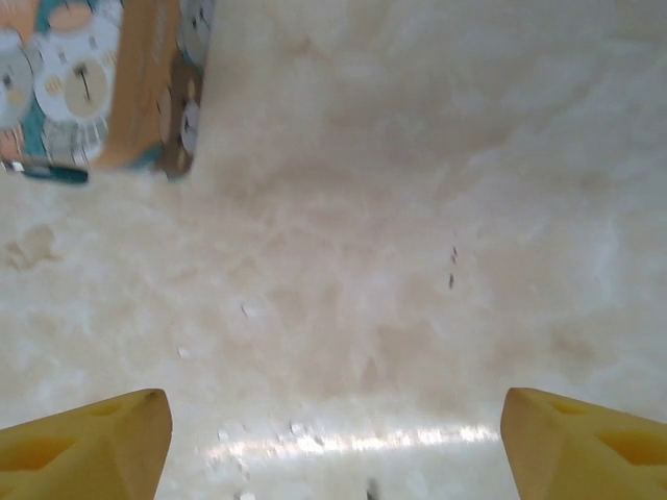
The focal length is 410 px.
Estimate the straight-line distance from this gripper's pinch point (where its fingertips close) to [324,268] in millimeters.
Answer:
140

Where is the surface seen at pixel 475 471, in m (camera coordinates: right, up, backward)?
(0.075, -0.115, -0.215)

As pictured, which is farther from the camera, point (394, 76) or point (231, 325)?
point (231, 325)

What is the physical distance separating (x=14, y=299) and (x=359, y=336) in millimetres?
238

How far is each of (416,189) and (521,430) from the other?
0.152 metres

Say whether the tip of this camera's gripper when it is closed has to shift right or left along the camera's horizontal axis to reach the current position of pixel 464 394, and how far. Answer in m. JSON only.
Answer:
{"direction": "right", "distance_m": 0.068}

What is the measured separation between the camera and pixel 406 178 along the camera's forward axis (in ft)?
0.721

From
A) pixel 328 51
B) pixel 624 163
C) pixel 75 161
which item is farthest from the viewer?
pixel 328 51

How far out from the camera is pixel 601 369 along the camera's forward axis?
0.661 feet

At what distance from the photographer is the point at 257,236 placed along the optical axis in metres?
0.238

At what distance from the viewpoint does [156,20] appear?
19.5cm

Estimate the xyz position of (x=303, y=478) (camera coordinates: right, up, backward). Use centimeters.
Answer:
(-1.7, -13.0, -23.6)

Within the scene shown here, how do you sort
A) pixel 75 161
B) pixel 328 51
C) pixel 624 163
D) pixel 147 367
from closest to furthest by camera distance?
pixel 75 161 < pixel 624 163 < pixel 328 51 < pixel 147 367

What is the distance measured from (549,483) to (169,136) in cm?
22.0

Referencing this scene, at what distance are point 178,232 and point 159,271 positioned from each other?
27mm

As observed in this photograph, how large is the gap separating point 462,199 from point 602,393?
119 millimetres

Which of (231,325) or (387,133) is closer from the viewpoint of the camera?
(387,133)

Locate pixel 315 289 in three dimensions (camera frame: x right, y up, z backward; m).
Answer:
(-0.010, -0.020, -0.232)

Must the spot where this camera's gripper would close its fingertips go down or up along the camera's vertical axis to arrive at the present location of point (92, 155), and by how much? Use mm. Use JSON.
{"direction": "up", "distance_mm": 78}

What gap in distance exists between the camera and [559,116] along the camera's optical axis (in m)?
0.203

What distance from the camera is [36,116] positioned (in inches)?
7.14

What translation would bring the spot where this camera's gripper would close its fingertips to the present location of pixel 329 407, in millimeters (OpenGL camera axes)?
(-3, -52, -138)

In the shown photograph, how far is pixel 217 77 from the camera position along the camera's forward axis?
24.2 centimetres

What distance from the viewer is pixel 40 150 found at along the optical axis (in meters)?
0.181

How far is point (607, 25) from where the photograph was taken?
0.649 feet

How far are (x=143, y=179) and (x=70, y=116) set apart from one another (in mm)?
77
